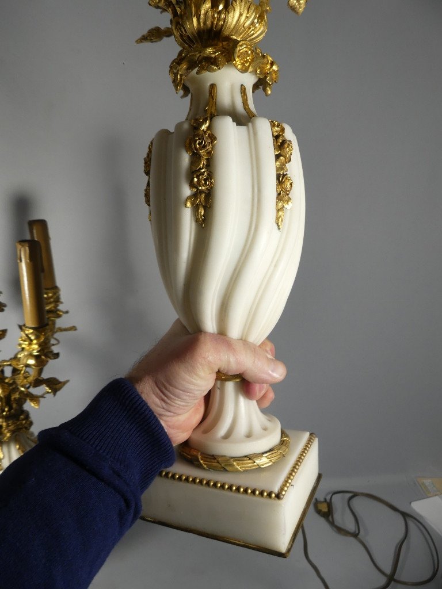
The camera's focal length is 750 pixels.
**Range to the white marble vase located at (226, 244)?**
Approximately 64.8 cm

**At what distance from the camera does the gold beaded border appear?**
Approximately 67.2 cm

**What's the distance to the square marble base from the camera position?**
Approximately 67.0 cm

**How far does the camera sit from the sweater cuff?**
Approximately 62.5 cm

